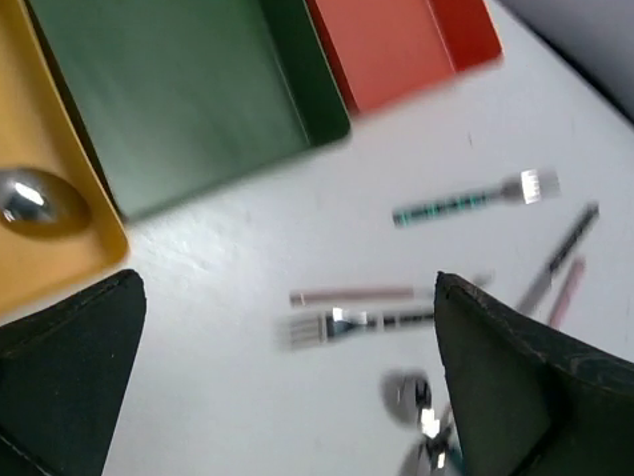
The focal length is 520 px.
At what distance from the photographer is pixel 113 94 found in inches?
14.43

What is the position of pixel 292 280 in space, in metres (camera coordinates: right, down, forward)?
(-0.020, 0.034, 0.426)

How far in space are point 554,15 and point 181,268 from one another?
0.502 metres

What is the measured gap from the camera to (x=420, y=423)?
1.575ft

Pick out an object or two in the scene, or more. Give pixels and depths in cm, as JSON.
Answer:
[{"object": "green tray", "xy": [156, 47], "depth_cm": 38.3}, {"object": "plain spoon", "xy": [9, 187], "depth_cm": 31.3}]

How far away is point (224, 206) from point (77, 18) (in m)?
0.168

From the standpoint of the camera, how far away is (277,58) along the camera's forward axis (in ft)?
1.409

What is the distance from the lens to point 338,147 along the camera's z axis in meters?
0.458

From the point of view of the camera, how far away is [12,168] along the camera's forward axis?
317mm

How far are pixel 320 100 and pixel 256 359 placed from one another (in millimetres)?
207

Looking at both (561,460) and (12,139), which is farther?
(12,139)

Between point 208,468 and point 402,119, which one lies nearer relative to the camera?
point 208,468

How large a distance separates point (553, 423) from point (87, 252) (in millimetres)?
333

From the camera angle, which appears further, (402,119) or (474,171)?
(474,171)

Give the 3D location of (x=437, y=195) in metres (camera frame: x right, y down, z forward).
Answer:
(0.117, -0.041, 0.509)

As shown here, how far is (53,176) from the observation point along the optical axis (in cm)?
33.3

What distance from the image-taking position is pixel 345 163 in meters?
0.460

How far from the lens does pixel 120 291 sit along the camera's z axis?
0.430ft
